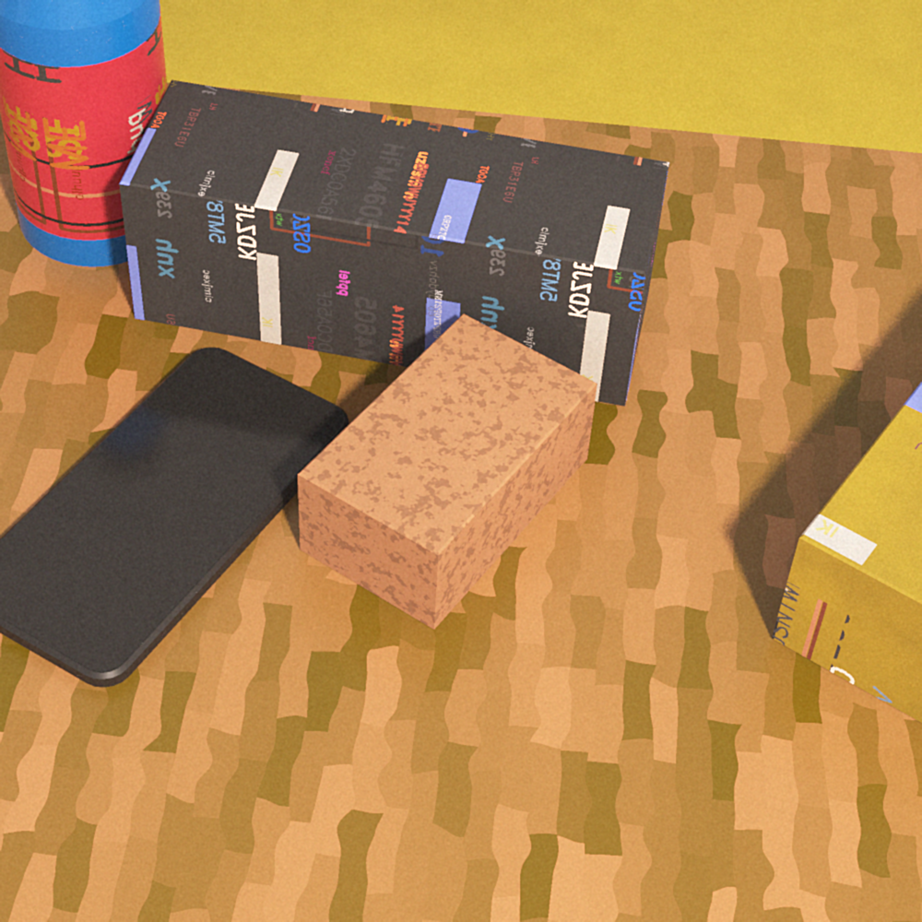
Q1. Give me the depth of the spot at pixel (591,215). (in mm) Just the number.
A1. 737

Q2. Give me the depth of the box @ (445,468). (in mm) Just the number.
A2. 688

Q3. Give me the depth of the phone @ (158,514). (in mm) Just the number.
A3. 715

